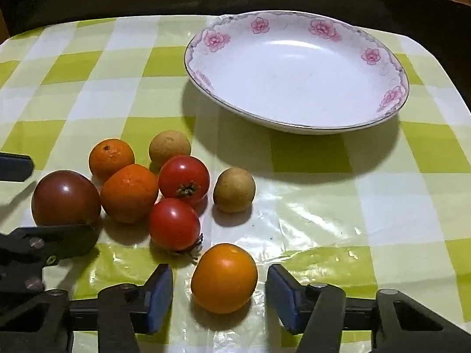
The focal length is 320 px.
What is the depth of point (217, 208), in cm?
19.1
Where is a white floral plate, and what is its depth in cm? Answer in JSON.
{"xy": [286, 70], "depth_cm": 26.2}
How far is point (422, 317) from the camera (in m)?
0.066
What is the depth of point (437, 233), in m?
0.170
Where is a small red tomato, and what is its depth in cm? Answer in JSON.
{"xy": [185, 178], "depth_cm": 17.5}
